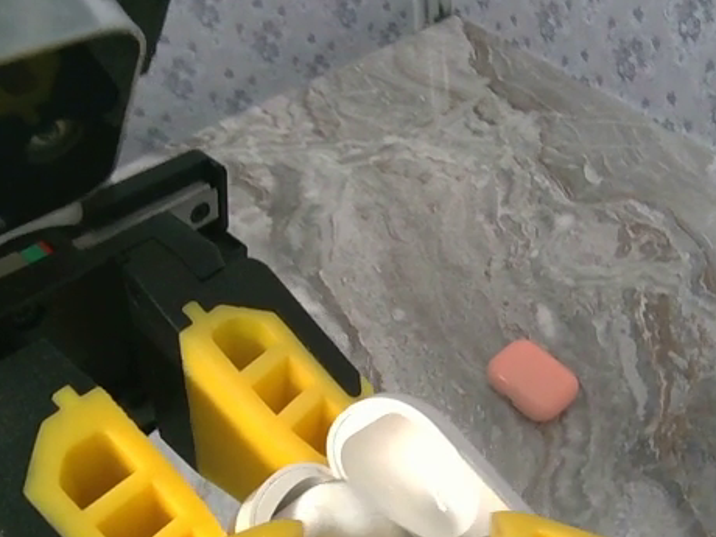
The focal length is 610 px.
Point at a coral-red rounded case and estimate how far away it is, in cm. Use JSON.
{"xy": [533, 377], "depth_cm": 41.4}
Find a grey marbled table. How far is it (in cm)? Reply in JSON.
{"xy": [699, 252], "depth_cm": 49.1}
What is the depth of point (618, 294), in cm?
47.4
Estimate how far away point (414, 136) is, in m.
0.629
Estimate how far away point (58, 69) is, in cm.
7.6
